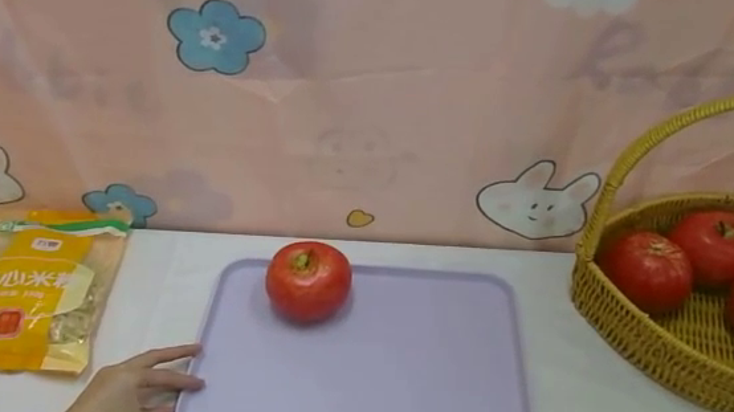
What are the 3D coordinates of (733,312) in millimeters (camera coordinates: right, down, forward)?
(341, 110, 617)

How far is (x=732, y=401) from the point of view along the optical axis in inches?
21.66

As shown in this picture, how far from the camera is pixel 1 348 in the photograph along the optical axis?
0.573 m

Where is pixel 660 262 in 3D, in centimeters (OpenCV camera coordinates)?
(26.8, 5.7, 60.0)

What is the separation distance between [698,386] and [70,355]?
1.807 ft

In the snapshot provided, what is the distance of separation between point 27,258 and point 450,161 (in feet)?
1.454

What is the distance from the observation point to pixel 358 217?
717 millimetres

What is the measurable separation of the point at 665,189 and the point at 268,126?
0.419m

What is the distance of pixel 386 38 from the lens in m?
0.553

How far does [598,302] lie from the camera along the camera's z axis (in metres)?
0.616

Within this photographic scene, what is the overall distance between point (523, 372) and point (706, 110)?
0.954 ft

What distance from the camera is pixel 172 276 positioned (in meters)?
0.675

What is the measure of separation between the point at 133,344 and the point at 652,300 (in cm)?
49.0

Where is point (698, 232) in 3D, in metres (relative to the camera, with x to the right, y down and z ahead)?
(0.323, 0.028, 0.643)

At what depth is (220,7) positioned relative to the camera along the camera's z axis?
0.537 metres

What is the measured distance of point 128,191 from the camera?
70.8 cm

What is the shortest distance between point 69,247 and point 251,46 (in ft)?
1.026

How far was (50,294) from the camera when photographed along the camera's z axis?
59.5 centimetres
